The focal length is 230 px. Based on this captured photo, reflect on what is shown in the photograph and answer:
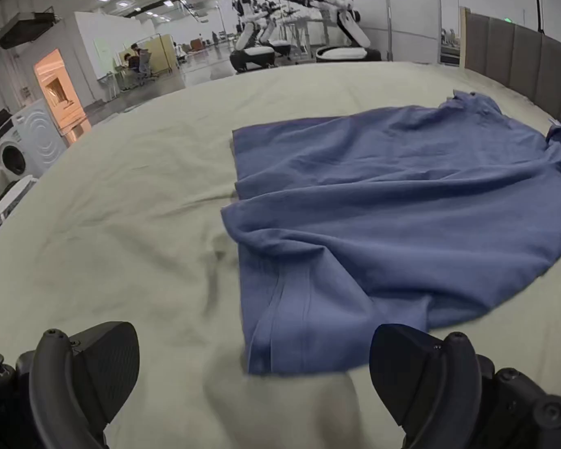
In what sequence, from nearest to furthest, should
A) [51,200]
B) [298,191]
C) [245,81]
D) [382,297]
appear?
[382,297]
[298,191]
[51,200]
[245,81]

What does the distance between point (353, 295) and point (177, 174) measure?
0.259m

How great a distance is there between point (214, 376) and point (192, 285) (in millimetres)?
73

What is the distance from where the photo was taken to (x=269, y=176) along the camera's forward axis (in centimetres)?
23.2

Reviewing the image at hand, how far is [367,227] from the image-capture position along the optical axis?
0.180 m

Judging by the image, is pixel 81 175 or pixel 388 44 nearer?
pixel 81 175

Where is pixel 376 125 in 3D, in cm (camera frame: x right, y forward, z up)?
(13.9, 29.3, 13.8)

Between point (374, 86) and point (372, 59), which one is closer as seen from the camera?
point (374, 86)

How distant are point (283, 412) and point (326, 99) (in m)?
0.489

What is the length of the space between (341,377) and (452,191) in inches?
7.52

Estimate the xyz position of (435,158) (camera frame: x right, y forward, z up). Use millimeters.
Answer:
(191, 235, 77)

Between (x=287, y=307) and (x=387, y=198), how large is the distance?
0.127 metres

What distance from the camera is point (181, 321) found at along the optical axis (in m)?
0.145

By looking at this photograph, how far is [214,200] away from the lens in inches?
9.21

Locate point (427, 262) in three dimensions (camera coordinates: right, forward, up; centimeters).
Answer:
(10.6, 14.6, -2.7)

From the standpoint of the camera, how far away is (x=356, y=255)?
0.519ft

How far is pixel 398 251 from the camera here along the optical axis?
15.5 cm

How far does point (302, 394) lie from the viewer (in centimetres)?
11.0

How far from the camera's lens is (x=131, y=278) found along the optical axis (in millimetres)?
174

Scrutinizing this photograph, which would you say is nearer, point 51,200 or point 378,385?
point 378,385

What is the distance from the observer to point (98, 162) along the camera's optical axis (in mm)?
384

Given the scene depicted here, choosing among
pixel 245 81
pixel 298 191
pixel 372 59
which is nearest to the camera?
pixel 298 191

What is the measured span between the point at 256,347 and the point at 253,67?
156.43 inches
